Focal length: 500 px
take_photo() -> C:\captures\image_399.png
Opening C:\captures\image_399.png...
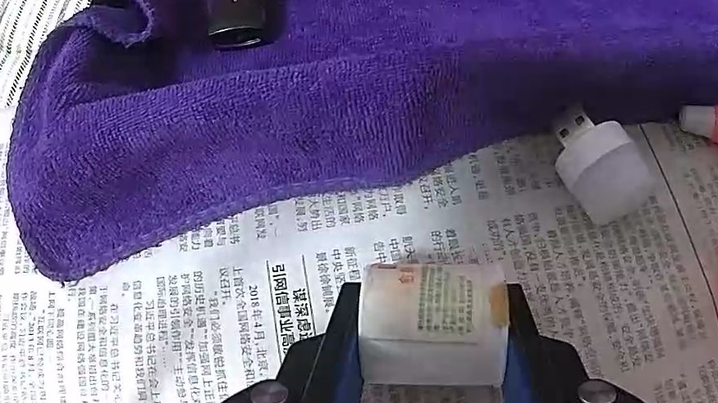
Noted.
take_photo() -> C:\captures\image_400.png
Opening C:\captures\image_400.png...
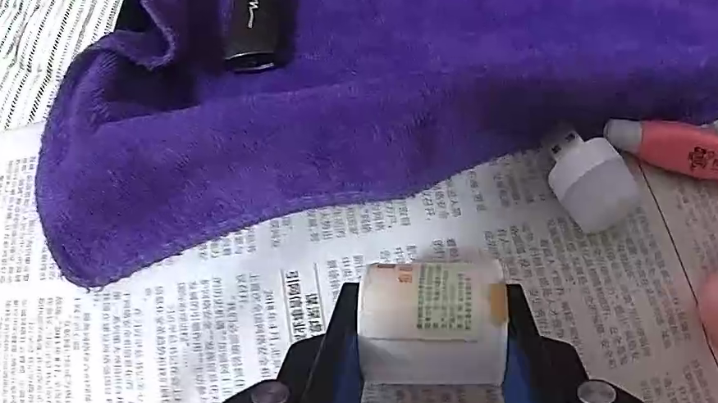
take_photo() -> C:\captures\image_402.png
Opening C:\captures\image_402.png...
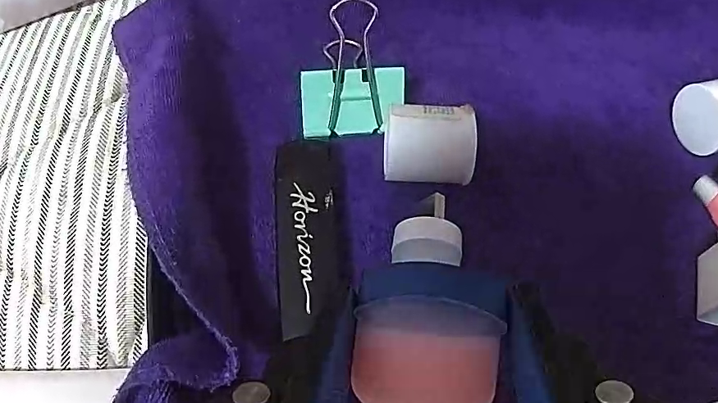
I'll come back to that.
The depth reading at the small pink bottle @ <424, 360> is 11 centimeters.
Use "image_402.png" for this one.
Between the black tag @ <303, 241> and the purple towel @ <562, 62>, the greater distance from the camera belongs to the purple towel.
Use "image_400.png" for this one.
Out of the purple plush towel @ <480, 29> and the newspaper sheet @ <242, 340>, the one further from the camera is the purple plush towel.
